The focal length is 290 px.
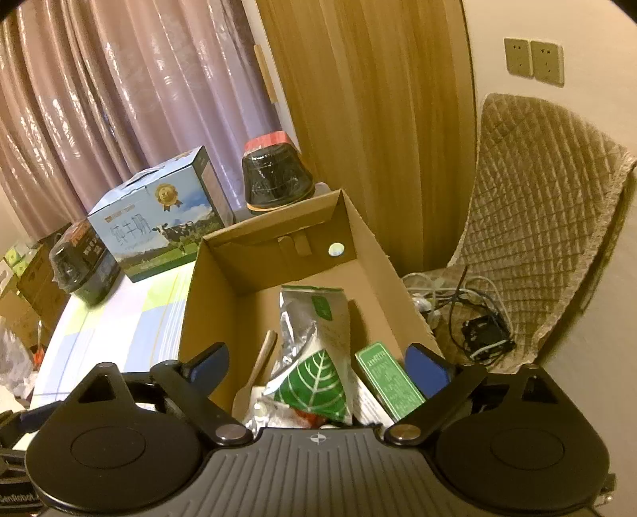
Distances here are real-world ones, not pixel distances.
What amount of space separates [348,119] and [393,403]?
2.053ft

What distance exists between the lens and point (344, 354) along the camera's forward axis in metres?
0.301

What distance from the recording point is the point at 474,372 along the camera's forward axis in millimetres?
80

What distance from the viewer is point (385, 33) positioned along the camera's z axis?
50.6cm

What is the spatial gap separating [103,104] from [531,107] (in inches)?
66.37

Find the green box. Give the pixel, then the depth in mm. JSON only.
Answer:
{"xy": [388, 382], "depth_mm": 266}

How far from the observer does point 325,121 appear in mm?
635

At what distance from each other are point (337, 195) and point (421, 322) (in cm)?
24.1

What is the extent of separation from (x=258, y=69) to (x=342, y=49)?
2.762 ft

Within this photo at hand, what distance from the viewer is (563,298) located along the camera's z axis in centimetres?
45.4

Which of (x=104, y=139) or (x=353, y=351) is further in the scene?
(x=104, y=139)

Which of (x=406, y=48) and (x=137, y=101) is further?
(x=137, y=101)

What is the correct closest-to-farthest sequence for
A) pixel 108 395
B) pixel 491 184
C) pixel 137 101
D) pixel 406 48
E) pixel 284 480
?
pixel 284 480 < pixel 108 395 < pixel 406 48 < pixel 491 184 < pixel 137 101

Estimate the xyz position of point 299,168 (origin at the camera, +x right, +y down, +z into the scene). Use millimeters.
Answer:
(-30, -190, 502)

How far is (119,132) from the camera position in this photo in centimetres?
113.0

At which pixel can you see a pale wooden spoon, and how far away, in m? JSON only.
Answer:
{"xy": [257, 370], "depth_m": 0.366}

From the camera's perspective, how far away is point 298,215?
41.1 cm

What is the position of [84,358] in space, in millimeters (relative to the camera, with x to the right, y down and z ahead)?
(-494, 174, 474)

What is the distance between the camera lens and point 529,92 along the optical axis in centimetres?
43.5
